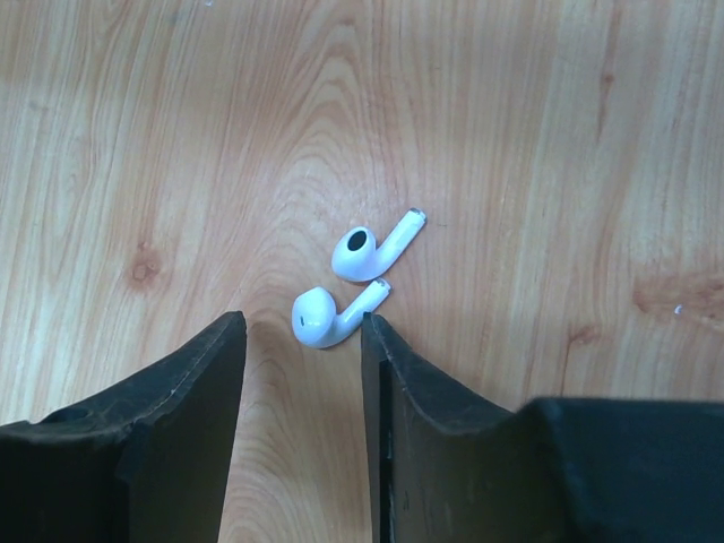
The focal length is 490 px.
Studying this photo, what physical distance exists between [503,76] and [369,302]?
81 mm

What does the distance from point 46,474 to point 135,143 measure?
5.67 inches

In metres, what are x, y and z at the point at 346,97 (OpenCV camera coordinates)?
(-0.005, -0.057, 0.158)

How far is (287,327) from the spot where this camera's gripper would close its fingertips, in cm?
1.0

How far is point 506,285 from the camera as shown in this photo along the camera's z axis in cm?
15.1

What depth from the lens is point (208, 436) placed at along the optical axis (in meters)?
0.100

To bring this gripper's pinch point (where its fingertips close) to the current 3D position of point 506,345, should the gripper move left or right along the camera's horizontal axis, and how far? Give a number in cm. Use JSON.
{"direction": "right", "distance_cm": 6.3}

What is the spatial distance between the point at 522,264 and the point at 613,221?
29 mm

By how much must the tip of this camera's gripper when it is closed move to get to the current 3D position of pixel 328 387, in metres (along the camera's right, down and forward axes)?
(0.009, 0.020, 0.007)

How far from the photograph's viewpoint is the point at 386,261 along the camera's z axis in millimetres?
153

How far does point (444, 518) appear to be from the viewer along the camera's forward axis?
0.185 ft

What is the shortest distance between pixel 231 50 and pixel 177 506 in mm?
143

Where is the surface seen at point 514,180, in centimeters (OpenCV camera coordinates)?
(4.6, -2.8, 15.2)

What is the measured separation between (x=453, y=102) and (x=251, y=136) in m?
0.066

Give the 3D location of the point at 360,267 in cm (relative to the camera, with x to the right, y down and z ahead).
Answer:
(-0.1, -0.1, 15.2)

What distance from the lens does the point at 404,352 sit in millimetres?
113

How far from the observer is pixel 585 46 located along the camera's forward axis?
152 mm

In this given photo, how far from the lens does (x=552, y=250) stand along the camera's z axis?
0.494 ft

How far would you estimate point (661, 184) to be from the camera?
0.149 meters

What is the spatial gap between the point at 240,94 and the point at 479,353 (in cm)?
11.5

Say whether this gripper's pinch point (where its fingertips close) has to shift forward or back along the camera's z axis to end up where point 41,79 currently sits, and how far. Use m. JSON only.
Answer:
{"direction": "forward", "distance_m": 0.020}

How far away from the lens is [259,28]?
6.34 inches
